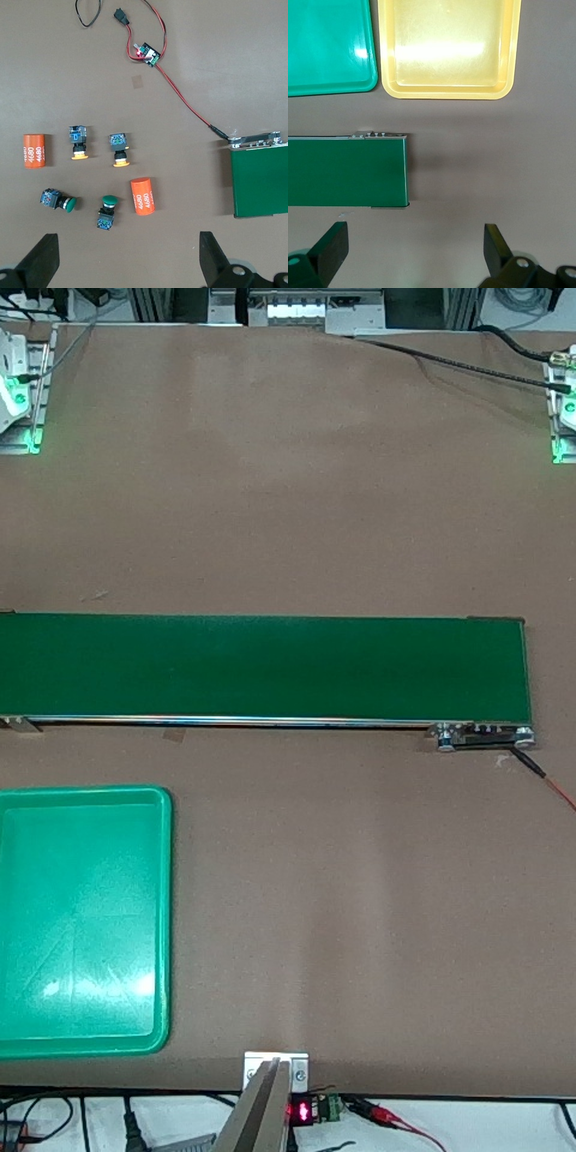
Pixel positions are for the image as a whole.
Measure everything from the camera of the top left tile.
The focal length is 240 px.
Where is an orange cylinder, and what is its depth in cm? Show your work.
Pixel: (145, 195)
Edges: (140, 178), (146, 215)
Span in pixels = sqrt((146 - 140)**2 + (215 - 178)**2) = 37 px
Actual span ~ 8.7 cm
Depth = focal length * actual span / span in pixels = 240 * 8.7 / 37 = 56.4 cm
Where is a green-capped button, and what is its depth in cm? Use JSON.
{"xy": [107, 212], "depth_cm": 58.3}
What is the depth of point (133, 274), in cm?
63.0
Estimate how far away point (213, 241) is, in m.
0.132
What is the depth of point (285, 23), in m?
0.537
